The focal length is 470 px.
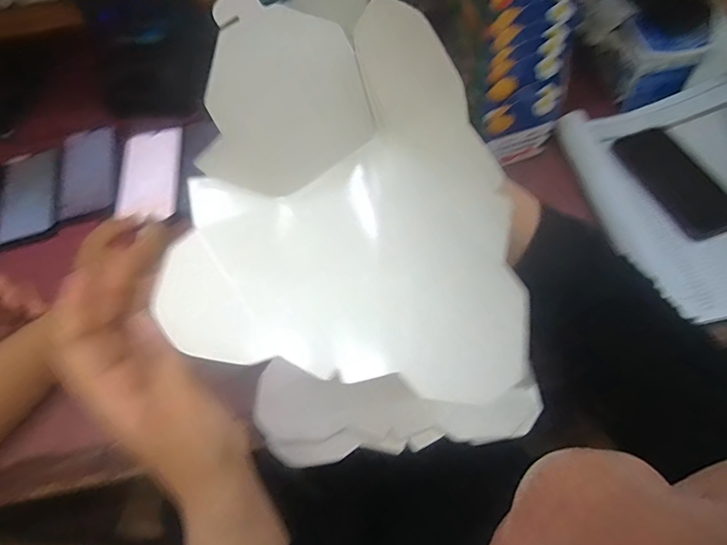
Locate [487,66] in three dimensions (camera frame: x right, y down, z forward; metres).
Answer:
(0.124, -0.205, 0.463)

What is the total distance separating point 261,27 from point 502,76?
0.289 metres

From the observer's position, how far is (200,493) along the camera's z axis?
11.38 inches

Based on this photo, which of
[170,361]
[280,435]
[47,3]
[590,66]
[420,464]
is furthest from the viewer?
[47,3]

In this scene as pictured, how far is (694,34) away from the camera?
571mm

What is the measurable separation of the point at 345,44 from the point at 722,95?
51.2 centimetres

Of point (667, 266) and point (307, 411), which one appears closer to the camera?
point (307, 411)

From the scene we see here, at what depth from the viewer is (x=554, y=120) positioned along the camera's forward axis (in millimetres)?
553

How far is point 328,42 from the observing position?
0.293 metres

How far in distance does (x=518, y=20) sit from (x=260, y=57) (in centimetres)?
27.2

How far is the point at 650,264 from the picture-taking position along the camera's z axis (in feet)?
1.595

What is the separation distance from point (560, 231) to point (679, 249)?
0.205m

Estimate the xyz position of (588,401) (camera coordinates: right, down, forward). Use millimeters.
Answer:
(204, 117, 416)

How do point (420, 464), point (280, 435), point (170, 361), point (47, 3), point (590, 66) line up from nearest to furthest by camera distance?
point (170, 361) < point (280, 435) < point (420, 464) < point (590, 66) < point (47, 3)

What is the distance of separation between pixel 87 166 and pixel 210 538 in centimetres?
55.5

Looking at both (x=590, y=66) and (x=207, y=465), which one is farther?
(x=590, y=66)

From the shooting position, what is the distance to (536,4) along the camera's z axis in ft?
1.381

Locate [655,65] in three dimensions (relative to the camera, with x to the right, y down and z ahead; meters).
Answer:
(0.362, -0.256, 0.565)

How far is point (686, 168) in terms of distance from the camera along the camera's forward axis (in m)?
0.545

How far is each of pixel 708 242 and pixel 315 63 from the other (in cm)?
44.9

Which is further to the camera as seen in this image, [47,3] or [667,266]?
[47,3]

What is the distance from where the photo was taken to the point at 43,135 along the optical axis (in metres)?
0.743

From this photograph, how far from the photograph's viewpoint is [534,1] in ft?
1.359
